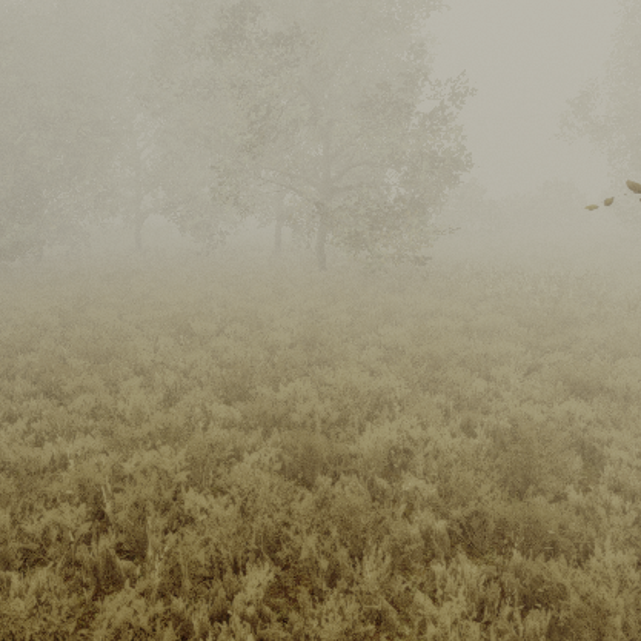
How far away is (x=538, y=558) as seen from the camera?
4.21m

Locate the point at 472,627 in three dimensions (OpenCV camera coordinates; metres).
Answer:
(0.90, 1.87, 3.39)

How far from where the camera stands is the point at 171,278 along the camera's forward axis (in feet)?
60.2

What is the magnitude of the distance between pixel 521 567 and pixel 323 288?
462 inches

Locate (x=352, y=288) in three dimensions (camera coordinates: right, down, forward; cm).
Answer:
(92, -107, 1567)

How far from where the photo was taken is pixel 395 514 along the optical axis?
4.90 m

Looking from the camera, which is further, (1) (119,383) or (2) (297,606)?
(1) (119,383)

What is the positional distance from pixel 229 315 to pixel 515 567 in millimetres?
9012

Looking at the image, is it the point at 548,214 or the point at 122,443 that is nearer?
the point at 122,443

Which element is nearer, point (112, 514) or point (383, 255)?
point (112, 514)

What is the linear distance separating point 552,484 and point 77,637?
4.29 meters

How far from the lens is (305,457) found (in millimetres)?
5395

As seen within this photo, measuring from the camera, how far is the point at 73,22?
65.4 feet

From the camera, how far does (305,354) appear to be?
9.71 metres

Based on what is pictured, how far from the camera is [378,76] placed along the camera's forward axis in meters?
18.6

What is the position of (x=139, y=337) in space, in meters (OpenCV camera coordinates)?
(-3.87, 0.34, 10.07)

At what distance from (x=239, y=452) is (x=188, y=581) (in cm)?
238

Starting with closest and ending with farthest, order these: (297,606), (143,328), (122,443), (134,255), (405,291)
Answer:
1. (297,606)
2. (122,443)
3. (143,328)
4. (405,291)
5. (134,255)

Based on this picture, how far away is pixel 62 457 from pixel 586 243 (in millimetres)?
26429

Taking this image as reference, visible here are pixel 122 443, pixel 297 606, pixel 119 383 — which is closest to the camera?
pixel 297 606

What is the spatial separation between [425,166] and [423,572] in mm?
13101

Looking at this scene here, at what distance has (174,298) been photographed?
13.5 metres

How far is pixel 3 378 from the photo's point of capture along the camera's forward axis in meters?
8.04
